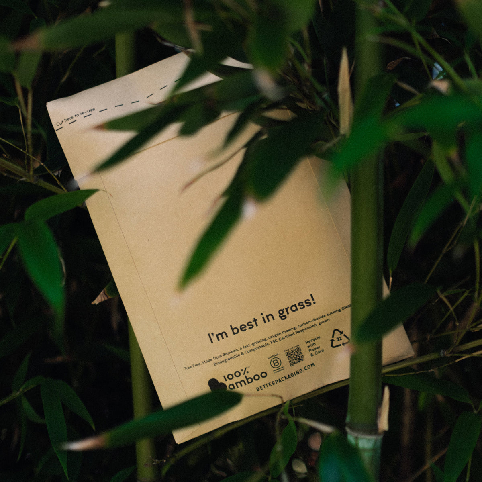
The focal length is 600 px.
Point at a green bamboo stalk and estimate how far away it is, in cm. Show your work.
Pixel: (366, 270)
Endpoints: (369, 3), (369, 472)
Size in the image = 472 - 3 = 469 px
Physical size ~ 40.0 cm
Distance from the camera = focal length * physical size / size in the image = 600 * 40.0 / 469 = 51.2 cm
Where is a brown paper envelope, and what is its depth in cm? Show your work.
Pixel: (250, 274)
Endpoints: (84, 91), (319, 386)
Size in the image = sqrt((319 - 84)**2 + (386 - 91)**2) = 377 px
Physical size ~ 40.3 cm
Distance from the camera = focal length * physical size / size in the image = 600 * 40.3 / 377 = 64.1 cm
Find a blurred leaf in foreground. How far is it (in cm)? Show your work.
Pixel: (162, 421)
Endpoints: (65, 450), (242, 396)
Size in the image = sqrt((242 - 65)**2 + (450 - 396)**2) = 185 px
Physical size ~ 14.4 cm
Distance from the camera = focal length * physical size / size in the image = 600 * 14.4 / 185 = 46.7 cm
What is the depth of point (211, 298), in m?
0.640
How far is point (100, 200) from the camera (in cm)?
64.4
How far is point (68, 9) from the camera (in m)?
0.692
